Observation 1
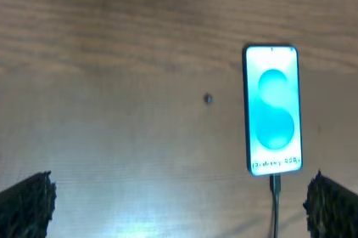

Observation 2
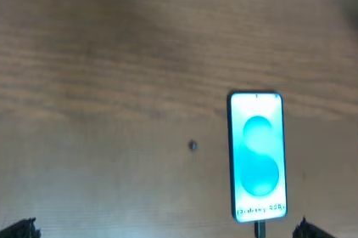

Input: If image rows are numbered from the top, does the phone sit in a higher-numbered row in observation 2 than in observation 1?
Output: Yes.
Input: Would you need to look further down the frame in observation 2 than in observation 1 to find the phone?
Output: Yes.
